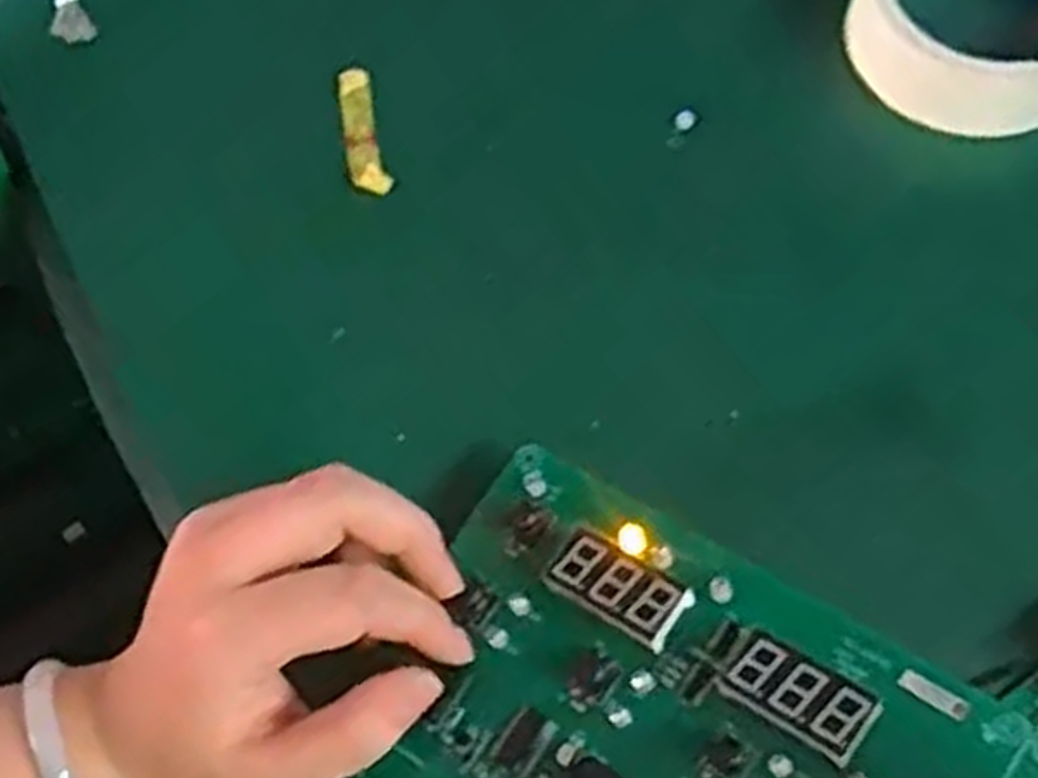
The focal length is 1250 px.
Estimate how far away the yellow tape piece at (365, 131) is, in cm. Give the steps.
Edges: (347, 68), (376, 197)
Physical size: about 4.8 cm
Apparent size = sqrt((376 - 347)^2 + (197 - 68)^2) = 132 px
Depth = focal length * physical size / apparent size = 1250 * 4.8 / 132 = 45.5 cm
